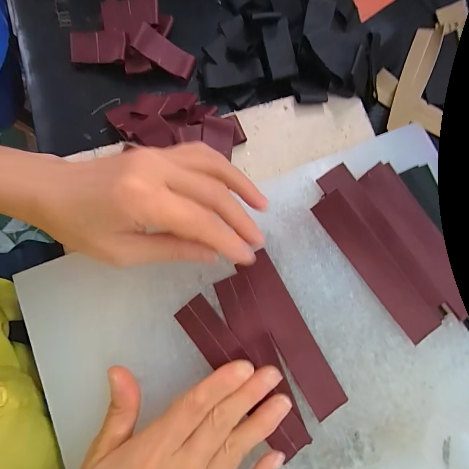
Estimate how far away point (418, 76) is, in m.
0.29
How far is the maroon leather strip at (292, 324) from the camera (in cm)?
20.6
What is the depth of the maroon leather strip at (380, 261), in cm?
21.7
